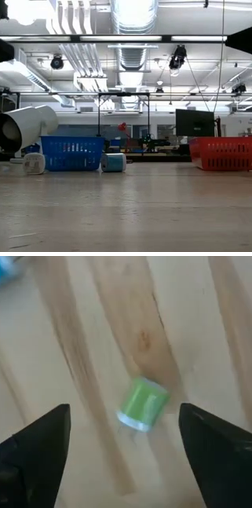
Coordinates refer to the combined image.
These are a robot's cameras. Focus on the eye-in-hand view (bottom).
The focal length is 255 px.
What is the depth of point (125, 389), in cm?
22.3
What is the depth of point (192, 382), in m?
0.221
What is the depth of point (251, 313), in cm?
20.4
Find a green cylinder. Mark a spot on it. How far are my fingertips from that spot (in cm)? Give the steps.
Where the fingertips would meet: at (127, 413), depth: about 11.0 cm
Green cylinder: at (142, 404), depth: about 20.1 cm
Ahead = object depth - fingertip depth = 20.1 - 11.0 = 9.1 cm
Right of the fingertips: about 2.1 cm
Down from the fingertips: about 0.9 cm
Total distance = sqrt(ahead^2 + right^2 + down^2) = sqrt(9.1^2 + 2.1^2 + 0.9^2) = 9.4 cm
